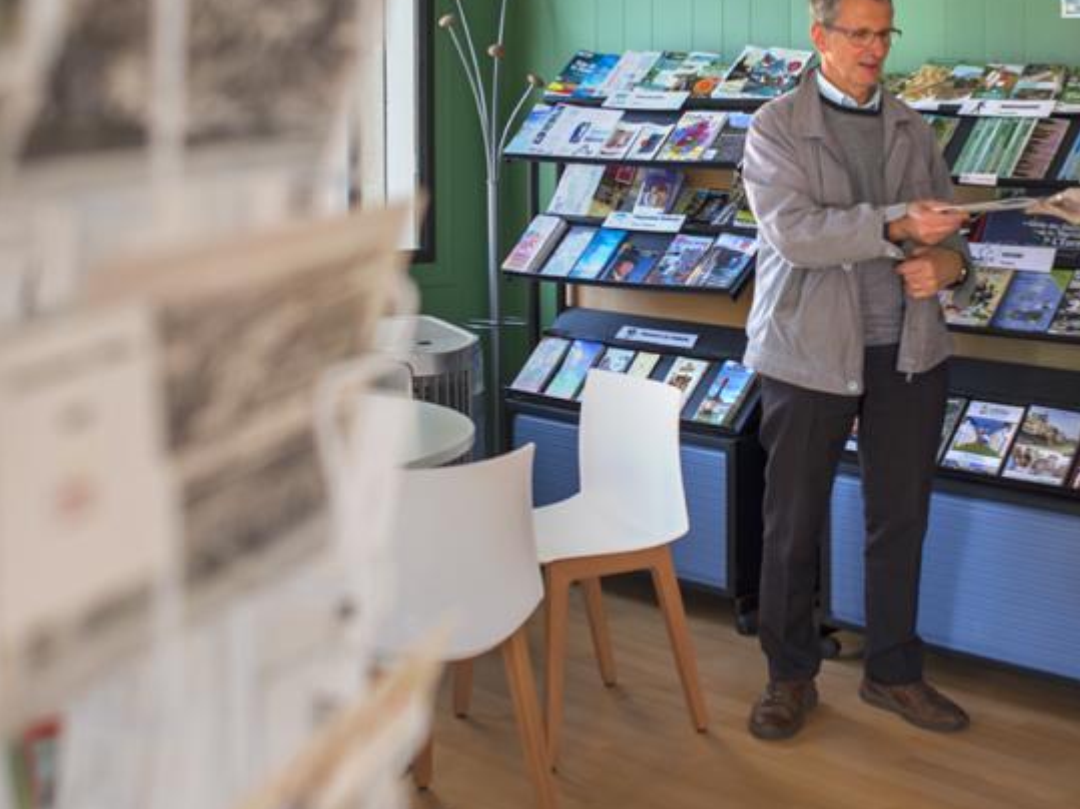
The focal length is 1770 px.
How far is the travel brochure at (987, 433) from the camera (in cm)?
478.9
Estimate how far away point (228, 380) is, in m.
0.79
